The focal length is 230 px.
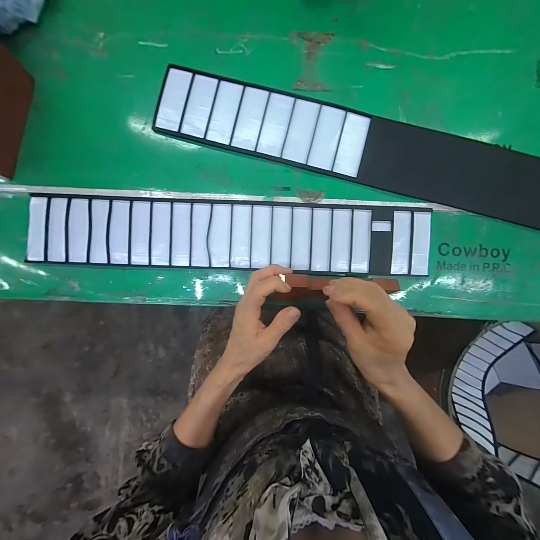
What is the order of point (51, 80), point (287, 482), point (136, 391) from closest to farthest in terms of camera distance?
point (287, 482) → point (51, 80) → point (136, 391)

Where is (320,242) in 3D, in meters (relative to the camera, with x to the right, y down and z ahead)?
(0.072, -0.039, 0.328)

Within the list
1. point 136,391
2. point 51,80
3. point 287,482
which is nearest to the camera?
point 287,482

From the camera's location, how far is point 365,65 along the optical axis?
0.33 metres

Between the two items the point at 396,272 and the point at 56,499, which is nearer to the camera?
the point at 396,272

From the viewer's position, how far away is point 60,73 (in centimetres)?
32.5

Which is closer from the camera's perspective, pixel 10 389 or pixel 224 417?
pixel 224 417

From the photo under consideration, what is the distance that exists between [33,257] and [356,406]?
524mm

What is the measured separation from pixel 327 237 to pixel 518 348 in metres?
0.78

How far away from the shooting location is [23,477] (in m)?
1.03

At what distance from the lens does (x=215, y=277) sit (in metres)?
0.33

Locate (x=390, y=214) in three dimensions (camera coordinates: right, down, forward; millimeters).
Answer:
(170, -78, 323)

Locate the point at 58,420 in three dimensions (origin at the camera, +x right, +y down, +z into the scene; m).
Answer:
(-0.929, 0.659, 1.008)

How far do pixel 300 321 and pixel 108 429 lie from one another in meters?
1.13

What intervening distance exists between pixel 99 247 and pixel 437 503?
0.46 meters

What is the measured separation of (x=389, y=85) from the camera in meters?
0.33

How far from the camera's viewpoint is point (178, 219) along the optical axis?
1.071 ft

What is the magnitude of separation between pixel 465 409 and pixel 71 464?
4.990 ft

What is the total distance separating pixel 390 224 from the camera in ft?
1.07

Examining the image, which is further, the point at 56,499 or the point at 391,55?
the point at 56,499

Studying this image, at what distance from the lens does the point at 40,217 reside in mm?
321

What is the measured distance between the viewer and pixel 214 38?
33.3cm

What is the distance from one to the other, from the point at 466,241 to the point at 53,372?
4.866 ft
